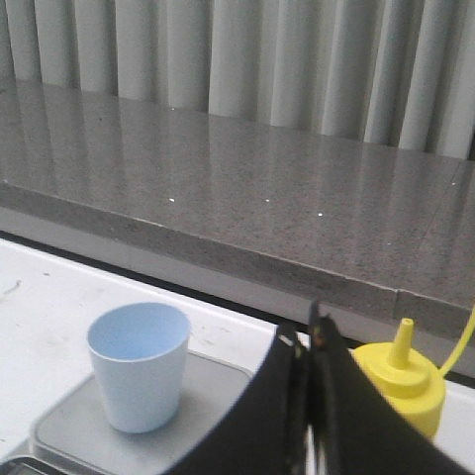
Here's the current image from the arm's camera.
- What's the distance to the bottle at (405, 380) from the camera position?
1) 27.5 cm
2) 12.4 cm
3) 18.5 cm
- 1
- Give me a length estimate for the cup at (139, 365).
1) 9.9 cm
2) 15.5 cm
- 1
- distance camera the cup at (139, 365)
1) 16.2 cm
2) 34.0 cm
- 2
